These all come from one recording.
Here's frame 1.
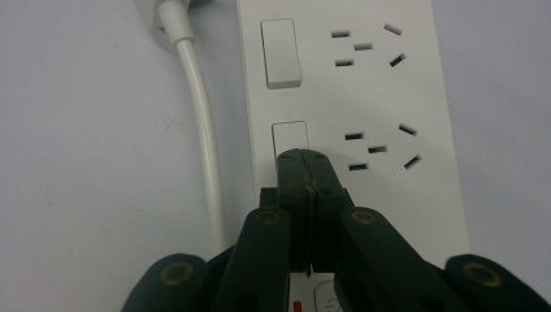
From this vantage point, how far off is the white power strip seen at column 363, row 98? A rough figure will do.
Roughly 12 cm.

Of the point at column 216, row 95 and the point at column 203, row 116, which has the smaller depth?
The point at column 203, row 116 is closest.

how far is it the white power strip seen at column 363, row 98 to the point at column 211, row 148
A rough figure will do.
About 7 cm apart.

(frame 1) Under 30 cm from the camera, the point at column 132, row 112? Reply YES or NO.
YES

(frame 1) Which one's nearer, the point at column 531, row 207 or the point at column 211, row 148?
The closer one is the point at column 211, row 148.

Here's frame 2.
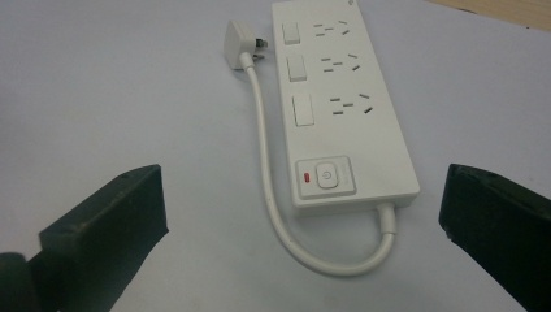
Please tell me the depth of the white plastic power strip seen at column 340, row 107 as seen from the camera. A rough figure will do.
Depth: 22 cm.

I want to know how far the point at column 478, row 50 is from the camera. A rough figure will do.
27 cm from the camera.

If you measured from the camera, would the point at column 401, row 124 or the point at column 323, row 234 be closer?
The closer one is the point at column 323, row 234.

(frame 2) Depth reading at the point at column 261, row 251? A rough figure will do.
20 cm from the camera.

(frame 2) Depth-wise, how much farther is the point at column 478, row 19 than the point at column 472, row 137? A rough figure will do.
6 cm, approximately.

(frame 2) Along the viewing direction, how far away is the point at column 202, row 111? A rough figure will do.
Close to 26 cm.

